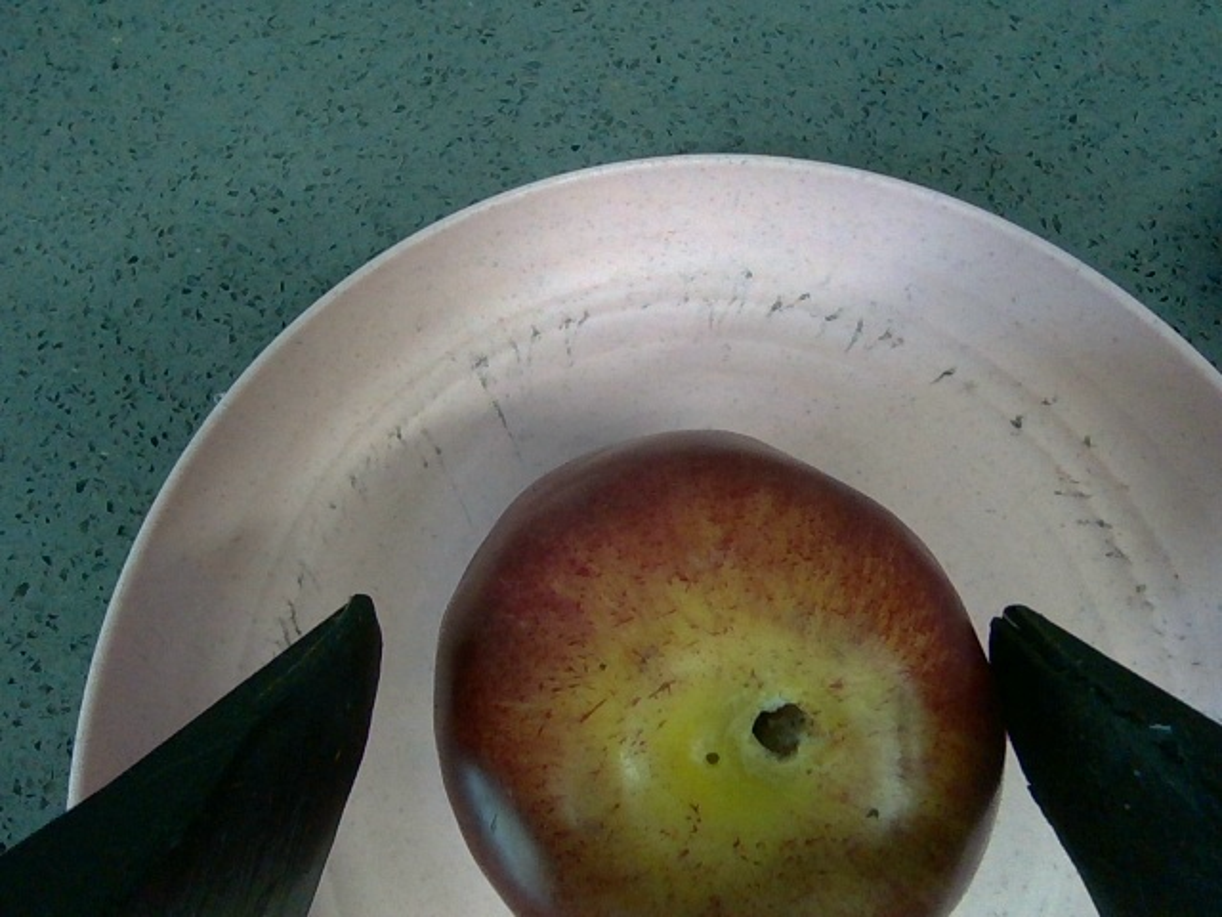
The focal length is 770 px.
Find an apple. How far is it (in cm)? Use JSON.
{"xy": [718, 705], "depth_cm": 8.1}
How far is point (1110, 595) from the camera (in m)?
0.151
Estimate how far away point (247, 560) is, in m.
0.147
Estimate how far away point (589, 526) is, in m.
0.090
